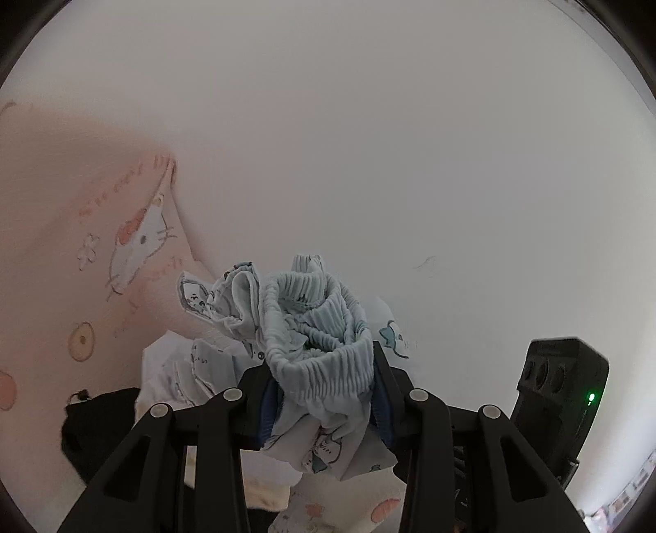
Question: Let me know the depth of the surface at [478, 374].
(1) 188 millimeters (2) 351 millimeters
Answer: 2

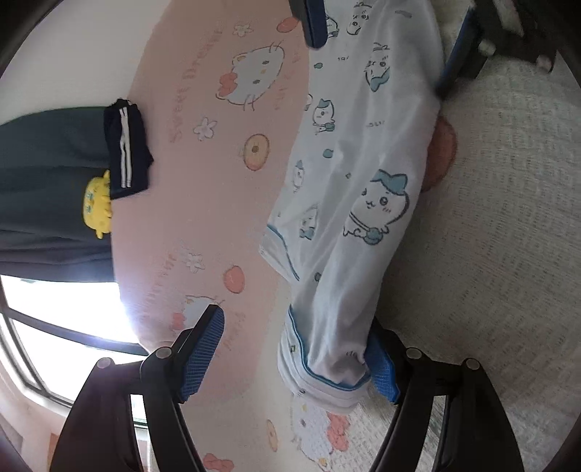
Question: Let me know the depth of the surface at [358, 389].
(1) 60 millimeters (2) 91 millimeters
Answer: 2

